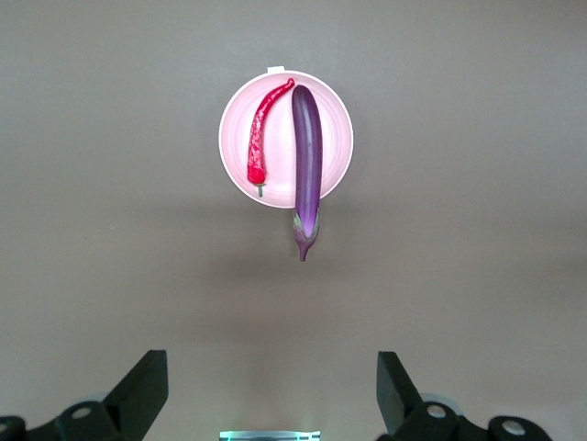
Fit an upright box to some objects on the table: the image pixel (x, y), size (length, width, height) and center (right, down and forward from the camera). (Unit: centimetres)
- pink plate: [279, 190]; [19.5, 19.2, 1.5]; [-1.2, -12.0, 53.4] cm

